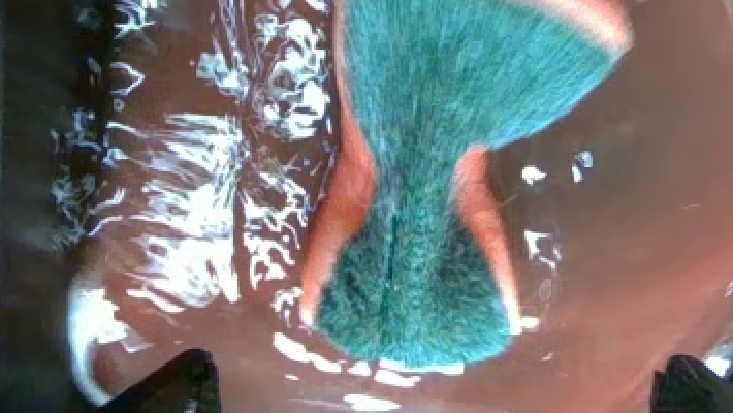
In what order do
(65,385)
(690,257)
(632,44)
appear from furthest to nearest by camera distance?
1. (65,385)
2. (690,257)
3. (632,44)

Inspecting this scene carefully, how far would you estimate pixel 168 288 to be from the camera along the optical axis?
177mm

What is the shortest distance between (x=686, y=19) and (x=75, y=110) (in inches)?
4.99

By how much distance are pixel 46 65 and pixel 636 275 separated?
0.140 meters

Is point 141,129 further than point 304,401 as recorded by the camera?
No

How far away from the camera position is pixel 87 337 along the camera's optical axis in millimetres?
184

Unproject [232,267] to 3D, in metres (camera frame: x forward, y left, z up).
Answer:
(0.172, 0.032, -0.015)

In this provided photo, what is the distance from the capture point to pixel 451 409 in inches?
7.78

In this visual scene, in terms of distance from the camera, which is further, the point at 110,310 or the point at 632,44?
the point at 110,310

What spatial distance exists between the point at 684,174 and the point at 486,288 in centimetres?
5.6

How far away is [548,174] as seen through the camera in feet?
0.497

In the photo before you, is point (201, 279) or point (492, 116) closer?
point (492, 116)

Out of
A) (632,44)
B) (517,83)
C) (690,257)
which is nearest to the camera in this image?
(517,83)

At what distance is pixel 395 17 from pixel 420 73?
0.010 meters

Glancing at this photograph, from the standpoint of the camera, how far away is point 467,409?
7.77 inches

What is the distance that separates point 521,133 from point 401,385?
10.2 centimetres

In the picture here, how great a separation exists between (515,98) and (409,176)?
25 mm

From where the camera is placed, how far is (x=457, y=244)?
0.134m

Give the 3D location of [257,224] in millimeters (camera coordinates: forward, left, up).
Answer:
(164, 25, -4)

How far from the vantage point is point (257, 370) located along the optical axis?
19.2cm

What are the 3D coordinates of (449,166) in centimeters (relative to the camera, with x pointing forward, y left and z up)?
(12.0, -1.5, 0.7)

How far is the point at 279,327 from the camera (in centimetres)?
18.3

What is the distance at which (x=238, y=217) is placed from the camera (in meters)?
0.164
